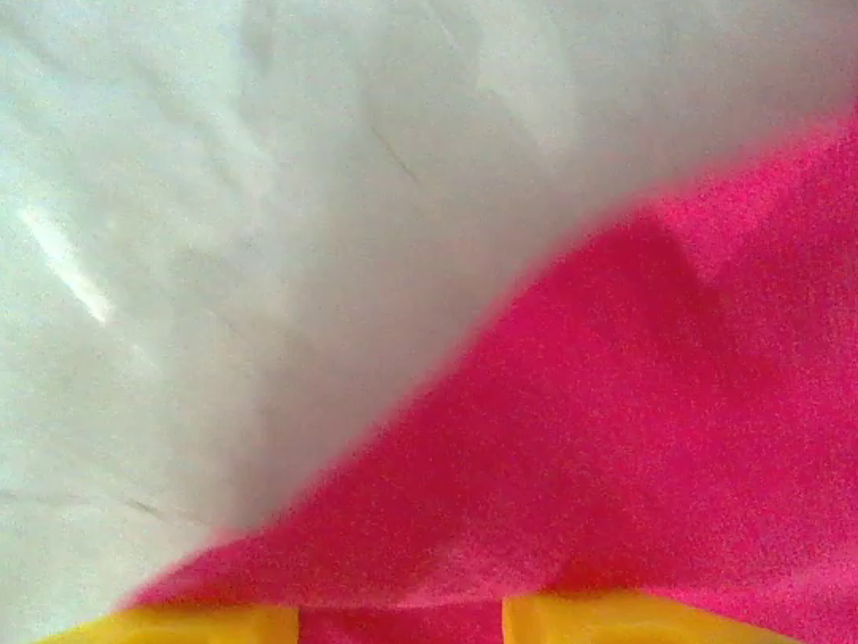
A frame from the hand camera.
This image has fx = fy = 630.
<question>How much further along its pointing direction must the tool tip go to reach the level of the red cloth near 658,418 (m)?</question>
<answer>0.006</answer>
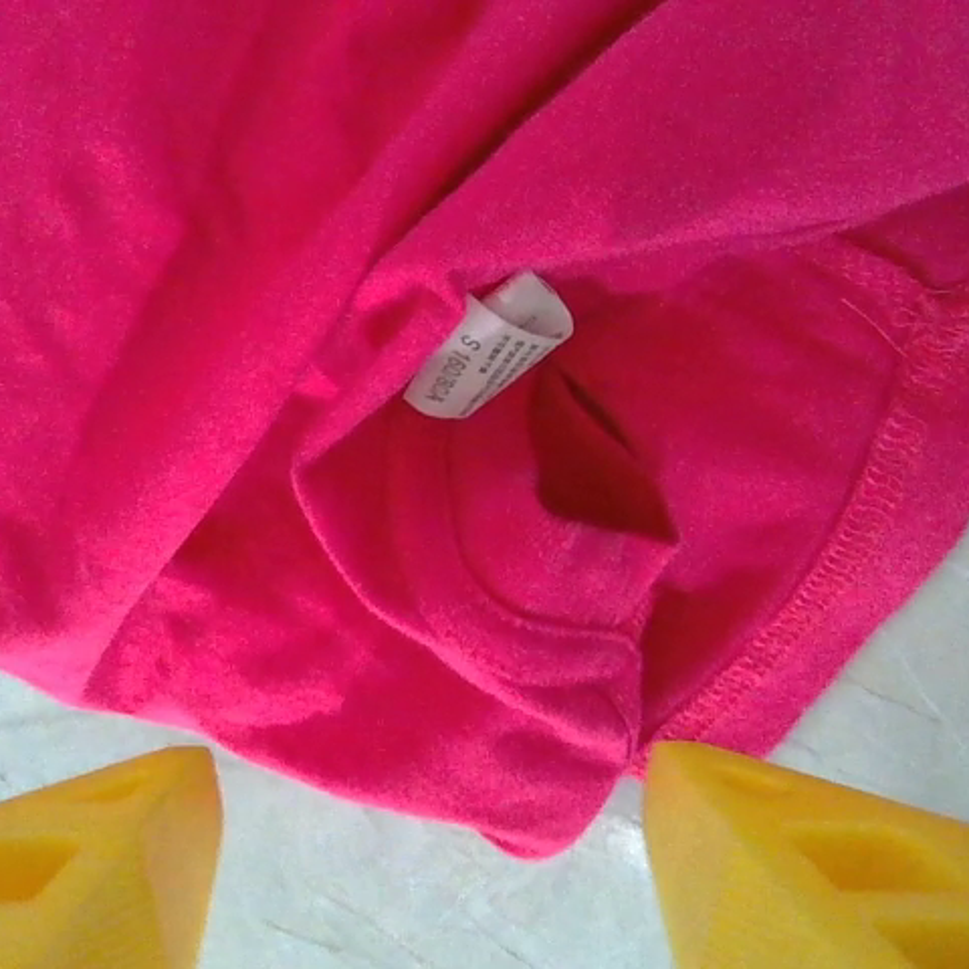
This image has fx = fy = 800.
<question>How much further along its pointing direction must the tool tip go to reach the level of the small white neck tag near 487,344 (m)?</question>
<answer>0.062</answer>
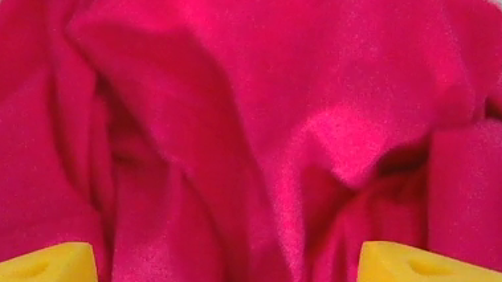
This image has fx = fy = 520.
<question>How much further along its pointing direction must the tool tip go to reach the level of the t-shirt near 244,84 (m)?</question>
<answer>0.091</answer>
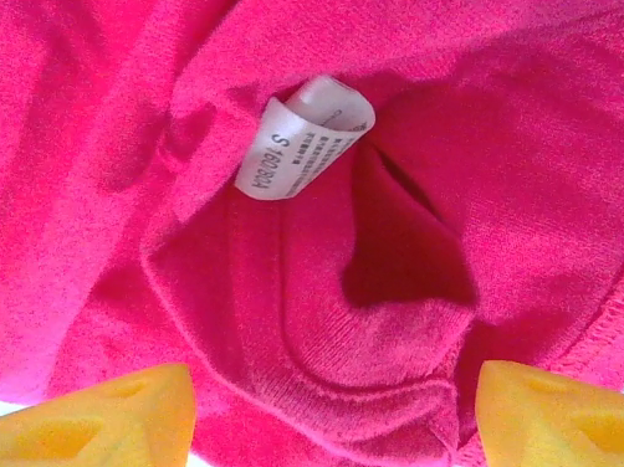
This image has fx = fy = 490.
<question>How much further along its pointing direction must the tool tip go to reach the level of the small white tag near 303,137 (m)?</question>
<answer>0.018</answer>
